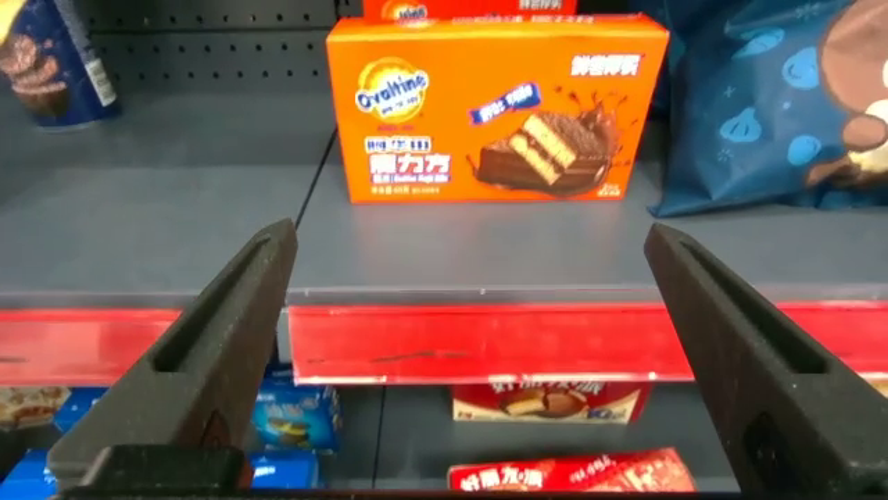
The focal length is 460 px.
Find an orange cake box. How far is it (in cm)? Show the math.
Location: (491, 104)
Edge pixels: (335, 110), (646, 106)
Span in the image = sqrt((646 - 335)**2 + (110 - 106)**2) = 311 px
Physical span ~ 17.5 cm
Depth = focal length * physical span / span in the image = 460 * 17.5 / 311 = 25.9 cm
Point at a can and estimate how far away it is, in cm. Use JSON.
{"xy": [50, 63], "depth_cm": 35.4}
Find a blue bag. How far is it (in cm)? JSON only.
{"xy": [781, 81], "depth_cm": 23.9}
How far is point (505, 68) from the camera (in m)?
0.243
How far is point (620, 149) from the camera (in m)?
0.268
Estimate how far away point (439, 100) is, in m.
0.254
